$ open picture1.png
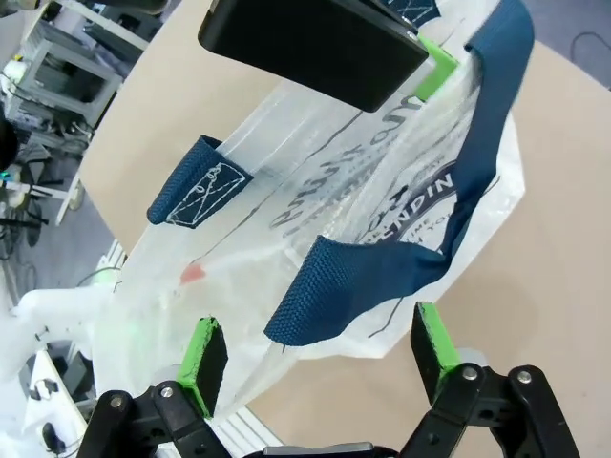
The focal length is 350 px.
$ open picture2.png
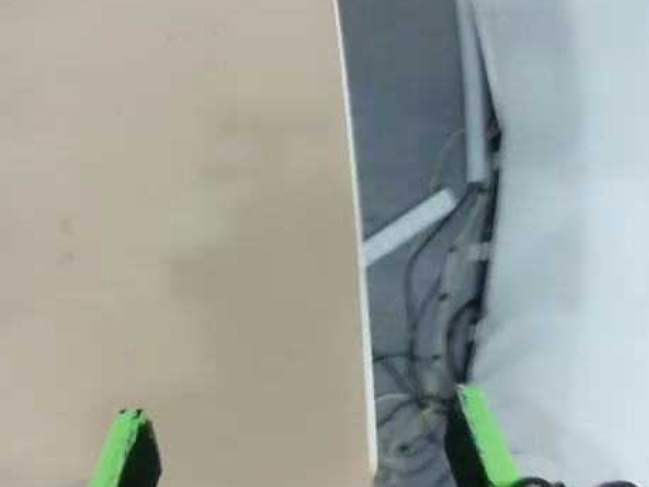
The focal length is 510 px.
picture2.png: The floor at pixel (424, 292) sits 1384 millimetres from the camera.
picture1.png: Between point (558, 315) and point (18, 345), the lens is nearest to point (558, 315).
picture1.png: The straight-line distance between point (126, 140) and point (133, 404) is 629 millimetres.
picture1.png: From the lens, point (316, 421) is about 387 millimetres away.
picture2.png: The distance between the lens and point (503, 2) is 1218 millimetres.
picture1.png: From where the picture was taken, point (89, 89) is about 2023 millimetres away.
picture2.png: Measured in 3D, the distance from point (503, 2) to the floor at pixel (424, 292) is 820 millimetres.
